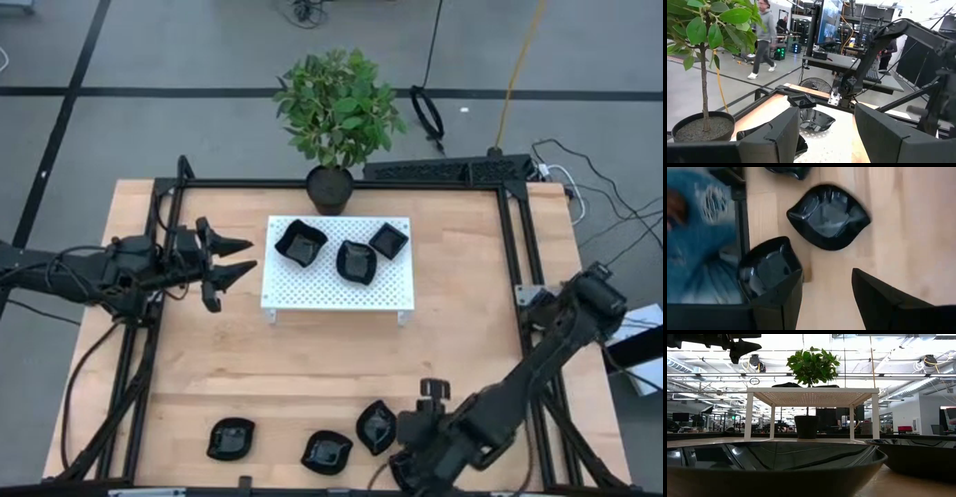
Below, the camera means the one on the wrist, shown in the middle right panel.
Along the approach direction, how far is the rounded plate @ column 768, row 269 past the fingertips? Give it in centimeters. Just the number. 7.9
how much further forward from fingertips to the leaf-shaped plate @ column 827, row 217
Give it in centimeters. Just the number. 9.5
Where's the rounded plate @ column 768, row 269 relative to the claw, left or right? left
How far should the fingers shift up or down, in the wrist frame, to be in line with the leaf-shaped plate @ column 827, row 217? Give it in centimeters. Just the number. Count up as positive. +2.9
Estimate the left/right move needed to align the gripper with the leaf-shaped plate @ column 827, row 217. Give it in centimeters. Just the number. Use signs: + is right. +0.9
